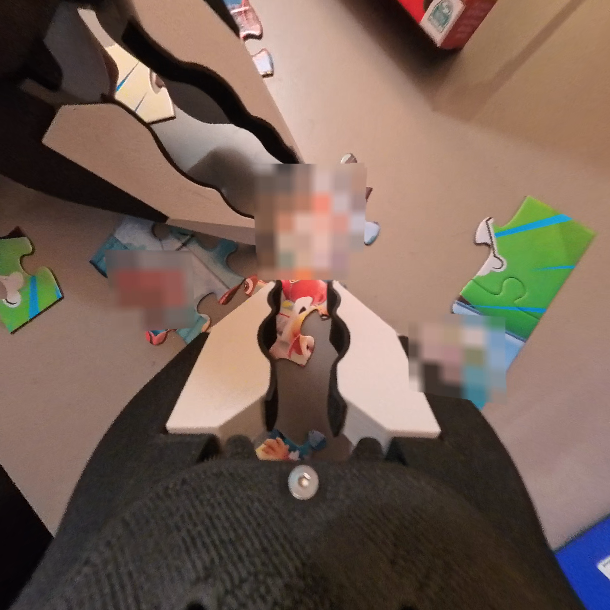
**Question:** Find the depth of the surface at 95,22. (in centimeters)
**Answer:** approximately 16.9 cm

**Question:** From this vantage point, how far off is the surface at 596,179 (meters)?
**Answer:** approximately 0.149 m

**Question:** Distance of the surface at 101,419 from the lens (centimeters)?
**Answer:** approximately 16.8 cm

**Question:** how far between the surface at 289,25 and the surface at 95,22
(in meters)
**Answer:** approximately 0.129 m

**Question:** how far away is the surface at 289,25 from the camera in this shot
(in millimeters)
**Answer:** approximately 163 mm

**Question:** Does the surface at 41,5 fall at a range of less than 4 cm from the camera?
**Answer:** no

